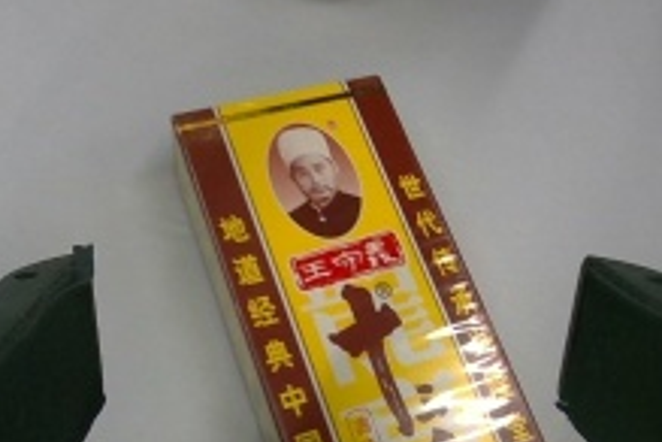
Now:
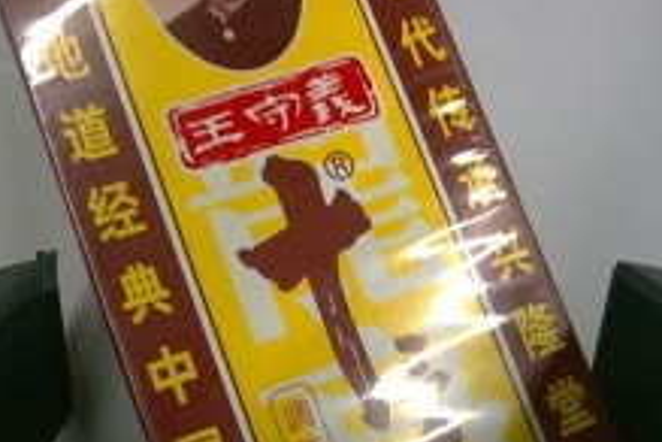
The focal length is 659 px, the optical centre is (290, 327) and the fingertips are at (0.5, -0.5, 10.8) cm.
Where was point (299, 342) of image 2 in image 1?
[362, 385]
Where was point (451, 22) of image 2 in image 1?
[446, 213]
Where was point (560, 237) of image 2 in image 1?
[518, 337]
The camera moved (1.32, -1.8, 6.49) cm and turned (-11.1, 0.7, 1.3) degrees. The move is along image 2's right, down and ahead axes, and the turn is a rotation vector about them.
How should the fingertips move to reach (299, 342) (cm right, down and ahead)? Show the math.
In image 1: (362, 385)
Lens distortion: small
Corrected for the turn = (362, 385) rotated by (11.1, -0.7, -1.3) degrees = (354, 255)
Parallax in y = 255 − 342 = -87 px
Pixels from centre = 255 − 327 = -72 px
Depth = (focal length × move down − pixels from centre × move ahead) ÷ parallax = (659 × (-1.8) − (-72) × 6.49) ÷ (-87) = (-1186.2 − (-467.28)) ÷ (-87) = -718.92 ÷ (-87) = 8.3 cm
Right of the camera = (x − centre x) × depth ÷ focal length = (299 − 290) × 8.3 ÷ 659 = 0.1 cm
Down from the camera = (y − centre y) × depth ÷ focal length = (342 − 327) × 8.3 ÷ 659 = 0.2 cm
Offset = (right, down, depth) − fingertips = (0.1, 0.2, 8.3) − (0.5, -0.5, 10.8) = (-0.4, 0.7, -2.5) cm
If I closed now, would that point be between the fingertips? maybe
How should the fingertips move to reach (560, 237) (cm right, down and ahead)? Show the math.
In image 1: (518, 337)
Lens distortion: small
Corrected for the turn = (518, 337) rotated by (11.1, -0.7, -1.3) degrees = (511, 203)
Parallax in x = 511 − 560 = -49 px
Pixels from centre = 511 − 290 = 221 px
Depth = (focal length × move right − pixels from centre × move ahead) ÷ parallax = (659 × 1.32 − 221 × 6.49) ÷ (-49) = (869.88 − 1434.29) ÷ (-49) = -564.41 ÷ (-49) = 11.5 cm
Right of the camera = (x − centre x) × depth ÷ focal length = (560 − 290) × 11.5 ÷ 659 = 4.7 cm
Down from the camera = (y − centre y) × depth ÷ focal length = (237 − 327) × 11.5 ÷ 659 = -1.6 cm
Offset = (right, down, depth) − fingertips = (4.7, -1.6, 11.5) − (0.5, -0.5, 10.8) = (4.2, -1.1, 0.7) cm
If I closed now, would that point be between the fingertips? maybe
